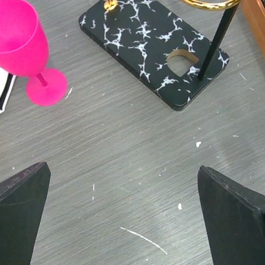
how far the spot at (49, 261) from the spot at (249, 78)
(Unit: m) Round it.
Roughly 0.45m.

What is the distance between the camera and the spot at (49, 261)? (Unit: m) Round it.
Roughly 0.39m.

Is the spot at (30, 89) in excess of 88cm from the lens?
No.

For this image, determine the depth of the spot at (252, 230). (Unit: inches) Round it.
Roughly 3in.

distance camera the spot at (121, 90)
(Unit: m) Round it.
Roughly 0.48m.

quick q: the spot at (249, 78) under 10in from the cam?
No.

